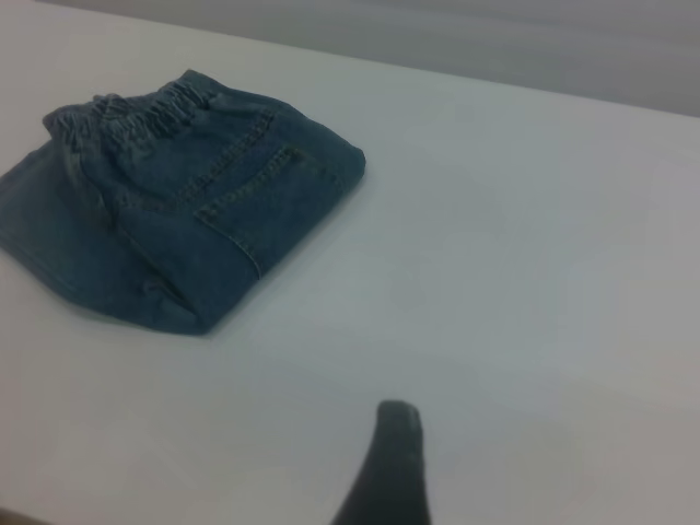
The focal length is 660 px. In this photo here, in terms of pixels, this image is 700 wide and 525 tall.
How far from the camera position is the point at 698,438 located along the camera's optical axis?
46.2 centimetres

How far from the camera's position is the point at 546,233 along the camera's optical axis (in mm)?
594

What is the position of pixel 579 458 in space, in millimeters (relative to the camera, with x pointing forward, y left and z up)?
(453, -158, -128)

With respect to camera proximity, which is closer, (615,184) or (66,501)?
(66,501)

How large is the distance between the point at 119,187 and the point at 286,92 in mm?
251

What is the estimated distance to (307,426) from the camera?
474 millimetres

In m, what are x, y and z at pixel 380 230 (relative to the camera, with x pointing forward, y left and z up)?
(0.599, -0.032, 0.035)

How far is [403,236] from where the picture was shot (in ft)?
1.95

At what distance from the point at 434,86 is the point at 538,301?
0.31 metres

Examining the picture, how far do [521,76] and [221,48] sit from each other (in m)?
0.36

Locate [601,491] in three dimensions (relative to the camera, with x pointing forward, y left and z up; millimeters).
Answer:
(439, -168, -146)

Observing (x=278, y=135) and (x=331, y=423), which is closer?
(x=331, y=423)

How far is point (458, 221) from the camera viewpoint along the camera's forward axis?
0.60 m

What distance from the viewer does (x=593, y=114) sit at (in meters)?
0.71

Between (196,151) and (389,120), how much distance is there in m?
0.21

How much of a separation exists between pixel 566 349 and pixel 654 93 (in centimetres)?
42.2

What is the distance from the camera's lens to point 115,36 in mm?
821

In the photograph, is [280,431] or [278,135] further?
[278,135]

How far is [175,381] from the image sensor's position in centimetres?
49.8

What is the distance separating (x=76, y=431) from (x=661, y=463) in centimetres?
40.3

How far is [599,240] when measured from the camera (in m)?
0.59
